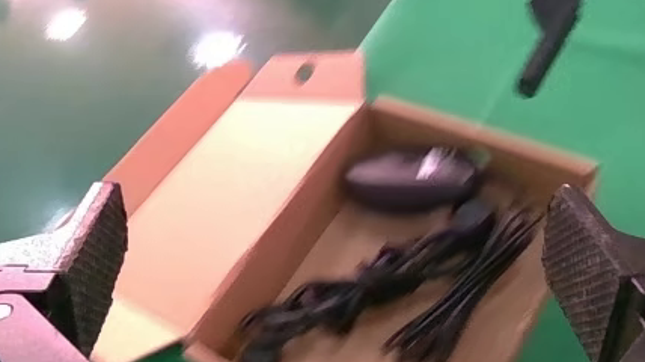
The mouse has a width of 2 inches.
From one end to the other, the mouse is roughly 4 inches.
